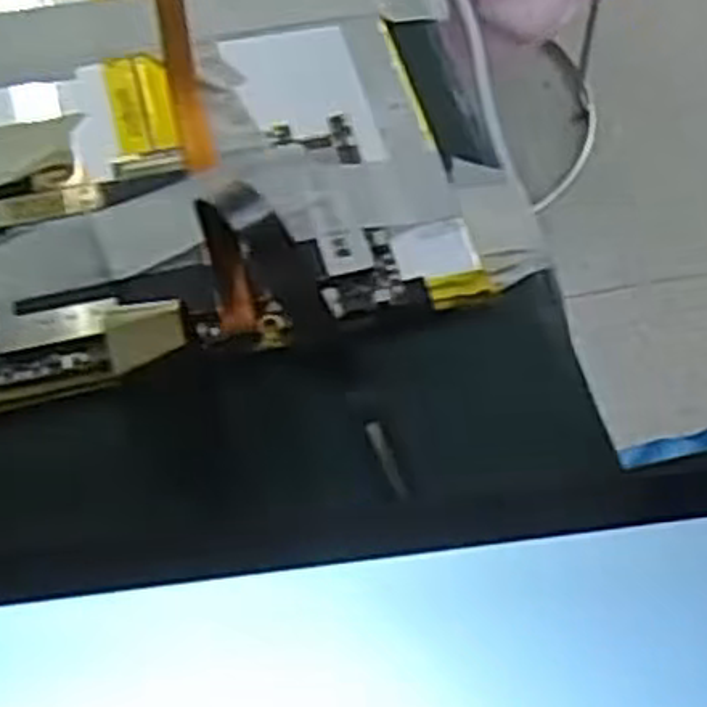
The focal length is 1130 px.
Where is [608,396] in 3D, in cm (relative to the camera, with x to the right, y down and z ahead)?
(24.9, 4.1, 109.7)

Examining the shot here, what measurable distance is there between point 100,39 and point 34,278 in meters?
0.078

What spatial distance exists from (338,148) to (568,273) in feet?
3.040

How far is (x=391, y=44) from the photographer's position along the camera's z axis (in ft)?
0.956

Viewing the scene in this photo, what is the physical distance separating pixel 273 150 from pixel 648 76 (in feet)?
3.696

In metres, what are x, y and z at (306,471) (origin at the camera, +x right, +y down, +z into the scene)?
(-0.010, 0.024, 0.231)

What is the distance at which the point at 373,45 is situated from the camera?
11.39 inches

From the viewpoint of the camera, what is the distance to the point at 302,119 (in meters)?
0.275

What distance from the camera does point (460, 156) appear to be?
0.890 feet

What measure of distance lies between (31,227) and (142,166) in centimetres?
3.0

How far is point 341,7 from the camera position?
0.975ft

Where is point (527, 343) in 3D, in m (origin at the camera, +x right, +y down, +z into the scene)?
(0.038, -0.002, 0.243)

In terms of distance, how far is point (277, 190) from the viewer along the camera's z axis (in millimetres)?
259

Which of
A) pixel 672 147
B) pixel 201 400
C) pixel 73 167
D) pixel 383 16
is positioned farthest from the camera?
pixel 672 147

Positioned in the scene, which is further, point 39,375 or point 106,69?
point 106,69

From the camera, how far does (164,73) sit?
284mm

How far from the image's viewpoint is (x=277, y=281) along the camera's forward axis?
24.5 cm

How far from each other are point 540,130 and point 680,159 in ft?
0.518

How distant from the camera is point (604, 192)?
123.2 centimetres

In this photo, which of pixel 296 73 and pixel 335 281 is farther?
pixel 296 73

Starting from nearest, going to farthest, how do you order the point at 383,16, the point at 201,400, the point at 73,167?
the point at 201,400
the point at 73,167
the point at 383,16

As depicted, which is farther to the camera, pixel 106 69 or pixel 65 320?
pixel 106 69

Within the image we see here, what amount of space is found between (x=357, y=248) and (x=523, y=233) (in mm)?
40
